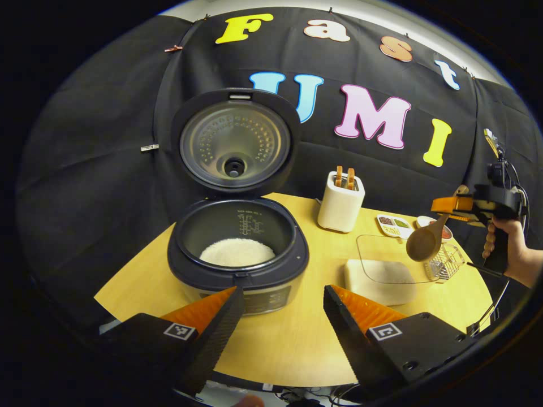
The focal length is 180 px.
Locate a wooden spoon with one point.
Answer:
[423, 239]

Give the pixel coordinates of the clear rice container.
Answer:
(374, 282)

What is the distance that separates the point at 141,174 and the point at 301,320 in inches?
37.30

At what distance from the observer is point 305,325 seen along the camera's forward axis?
26.3cm

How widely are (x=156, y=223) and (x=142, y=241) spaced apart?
153 mm

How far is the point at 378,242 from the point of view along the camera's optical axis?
0.51 metres

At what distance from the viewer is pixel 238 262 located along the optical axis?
347 mm

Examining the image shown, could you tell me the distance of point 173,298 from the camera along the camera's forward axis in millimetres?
290

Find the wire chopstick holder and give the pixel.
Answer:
(445, 263)

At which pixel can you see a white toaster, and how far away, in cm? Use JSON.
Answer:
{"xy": [341, 201], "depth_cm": 50.9}

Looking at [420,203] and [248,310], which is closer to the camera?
[248,310]

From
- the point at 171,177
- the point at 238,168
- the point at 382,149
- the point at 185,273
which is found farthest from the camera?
the point at 171,177

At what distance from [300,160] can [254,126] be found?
50.8 cm

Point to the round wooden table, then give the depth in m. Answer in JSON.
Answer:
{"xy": [290, 340], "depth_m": 0.231}

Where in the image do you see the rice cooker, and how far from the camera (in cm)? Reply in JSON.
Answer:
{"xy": [240, 254], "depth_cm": 37.5}

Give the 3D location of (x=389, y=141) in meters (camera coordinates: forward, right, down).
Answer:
(0.650, 0.534, -0.330)

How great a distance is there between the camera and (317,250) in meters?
0.48

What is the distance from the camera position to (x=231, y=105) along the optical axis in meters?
0.24

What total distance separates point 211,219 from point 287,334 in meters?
0.31

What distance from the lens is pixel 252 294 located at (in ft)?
0.69

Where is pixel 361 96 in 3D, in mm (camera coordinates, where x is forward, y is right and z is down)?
(588, 381, -541)

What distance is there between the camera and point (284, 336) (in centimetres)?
23.9

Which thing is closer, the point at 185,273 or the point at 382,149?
the point at 185,273
